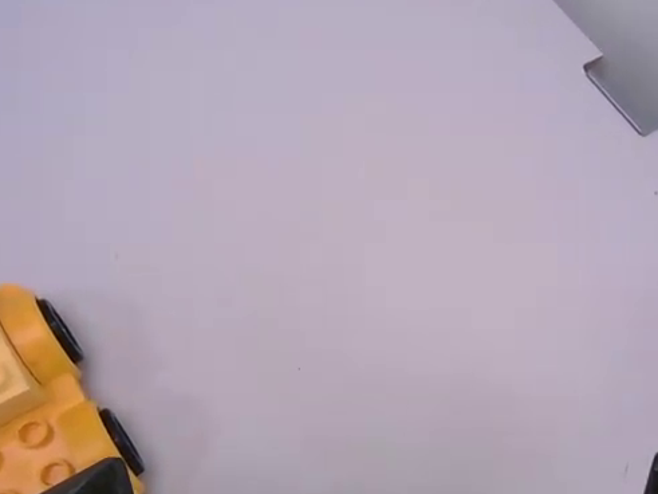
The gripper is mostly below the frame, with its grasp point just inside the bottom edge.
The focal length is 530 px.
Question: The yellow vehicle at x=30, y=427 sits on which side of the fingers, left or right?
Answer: left

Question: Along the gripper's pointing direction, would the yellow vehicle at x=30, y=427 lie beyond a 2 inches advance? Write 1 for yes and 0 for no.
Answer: 1

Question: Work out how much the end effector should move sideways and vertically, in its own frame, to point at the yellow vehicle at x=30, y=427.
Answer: 4.8 inches left and 1.7 inches down

